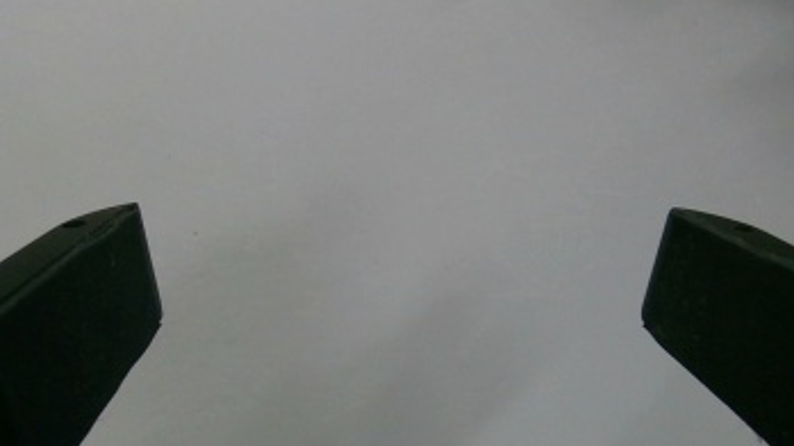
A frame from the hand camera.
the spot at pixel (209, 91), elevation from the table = 0.0 centimeters
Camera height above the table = 16.5 centimeters
